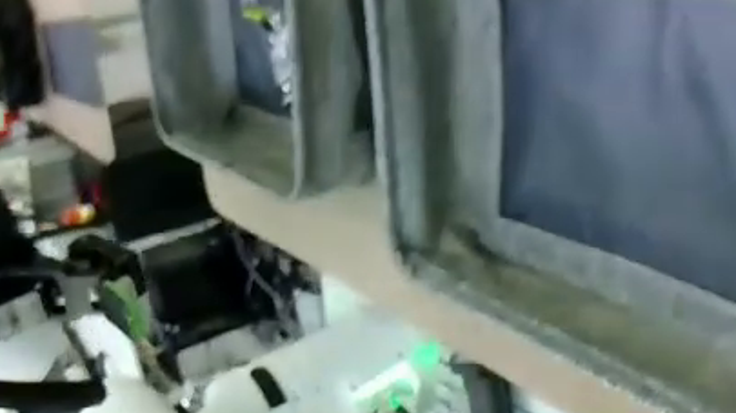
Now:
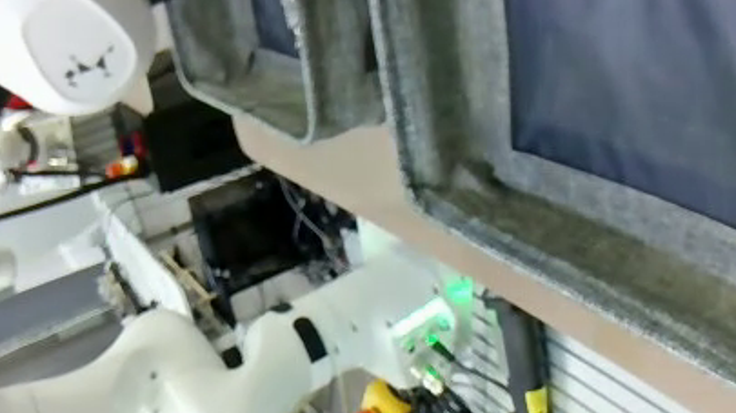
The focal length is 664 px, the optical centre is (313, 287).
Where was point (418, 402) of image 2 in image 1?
out of view
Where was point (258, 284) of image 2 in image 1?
[206, 341]
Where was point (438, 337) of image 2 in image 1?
[402, 401]
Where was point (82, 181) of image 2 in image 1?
[37, 226]
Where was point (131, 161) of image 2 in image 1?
[88, 209]
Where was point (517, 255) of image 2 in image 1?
[507, 320]
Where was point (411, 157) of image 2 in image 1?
[401, 219]
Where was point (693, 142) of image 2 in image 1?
[686, 214]
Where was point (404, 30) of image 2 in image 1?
[403, 92]
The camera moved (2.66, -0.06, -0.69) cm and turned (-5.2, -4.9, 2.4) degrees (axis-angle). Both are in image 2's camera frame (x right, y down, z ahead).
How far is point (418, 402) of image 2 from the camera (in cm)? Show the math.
Same point in image 1: out of view, so can't triangulate
Estimated depth ≈ 94.7 cm
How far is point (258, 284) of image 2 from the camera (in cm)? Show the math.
Same point in image 1: (206, 341)
Lens distortion: small
Without the rotation = (206, 341) rotated by (5.2, 4.9, -2.4) degrees = (265, 284)
Disparity in x = 265 − 258 = 7 px, too small to triangulate
Estimated depth ≈ 262.3 cm
